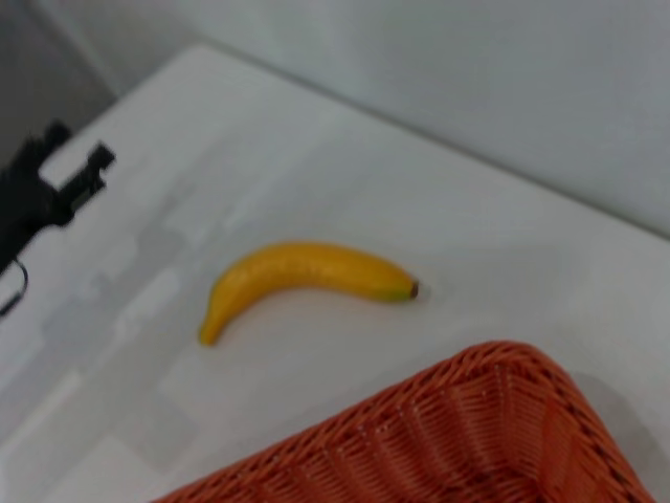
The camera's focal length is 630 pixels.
From where this photo was taken, how far away is the banana at pixel (305, 277)? I need it in cm. No need to be exact. 51 centimeters
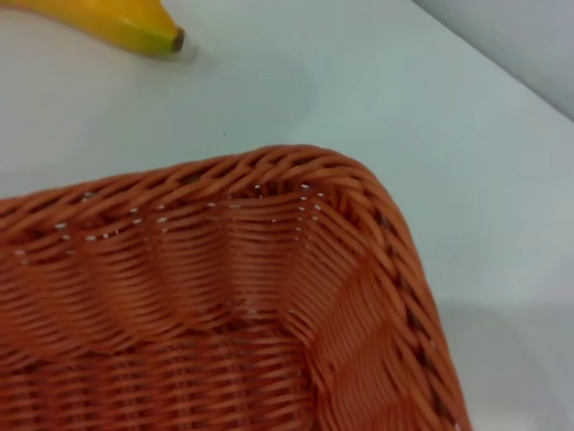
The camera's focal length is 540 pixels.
From where this photo was taken, how far away is the banana at pixel (117, 22)? I need it in cm. No need to be exact. 29 centimeters
